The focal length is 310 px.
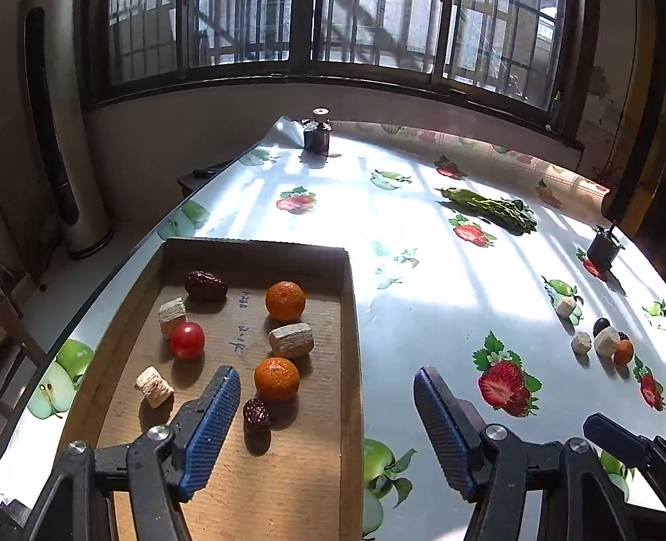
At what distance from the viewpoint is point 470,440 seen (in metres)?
0.069

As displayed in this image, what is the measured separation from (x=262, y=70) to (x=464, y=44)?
93.4cm

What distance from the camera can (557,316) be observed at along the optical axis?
1.009ft

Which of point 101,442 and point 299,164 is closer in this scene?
point 101,442

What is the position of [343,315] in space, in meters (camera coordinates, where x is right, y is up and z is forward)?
(0.010, -0.040, 0.278)

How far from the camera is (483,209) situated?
0.492 metres

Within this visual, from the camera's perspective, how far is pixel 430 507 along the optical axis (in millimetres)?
157

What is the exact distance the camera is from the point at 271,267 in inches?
12.55

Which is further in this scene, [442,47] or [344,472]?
[442,47]

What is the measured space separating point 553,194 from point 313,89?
1001 millimetres

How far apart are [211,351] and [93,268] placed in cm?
172.7

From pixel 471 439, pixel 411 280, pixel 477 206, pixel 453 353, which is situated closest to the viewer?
pixel 471 439

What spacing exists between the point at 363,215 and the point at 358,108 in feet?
3.113

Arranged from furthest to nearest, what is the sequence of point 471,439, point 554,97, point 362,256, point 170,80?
point 170,80 → point 554,97 → point 362,256 → point 471,439

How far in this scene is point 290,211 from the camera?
43.5cm

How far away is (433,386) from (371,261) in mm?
266

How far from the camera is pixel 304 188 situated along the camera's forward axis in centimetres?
49.3

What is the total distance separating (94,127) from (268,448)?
2.035 metres

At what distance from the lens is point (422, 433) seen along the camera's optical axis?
0.667ft

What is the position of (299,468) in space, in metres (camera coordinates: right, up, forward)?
(-0.022, -0.133, 0.177)

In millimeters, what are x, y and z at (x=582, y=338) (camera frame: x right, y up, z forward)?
(288, -73, 262)

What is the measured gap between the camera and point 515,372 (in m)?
0.248
